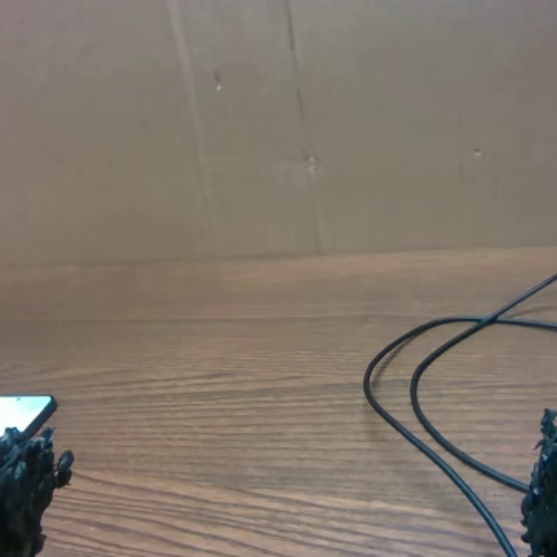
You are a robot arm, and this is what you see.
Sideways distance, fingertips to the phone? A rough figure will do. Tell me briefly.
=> For the phone: 238 millimetres left.
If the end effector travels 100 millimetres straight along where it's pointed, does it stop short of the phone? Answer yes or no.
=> Yes.
